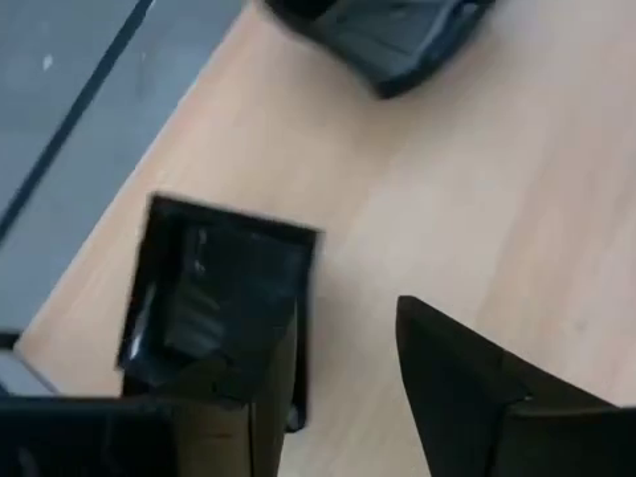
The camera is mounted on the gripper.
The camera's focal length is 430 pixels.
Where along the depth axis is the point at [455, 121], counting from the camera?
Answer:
It's 170mm away.
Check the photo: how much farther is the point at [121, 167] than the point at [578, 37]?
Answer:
About 1149mm.
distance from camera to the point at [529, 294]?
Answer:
Approximately 148mm.
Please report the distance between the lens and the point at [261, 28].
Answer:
203mm.
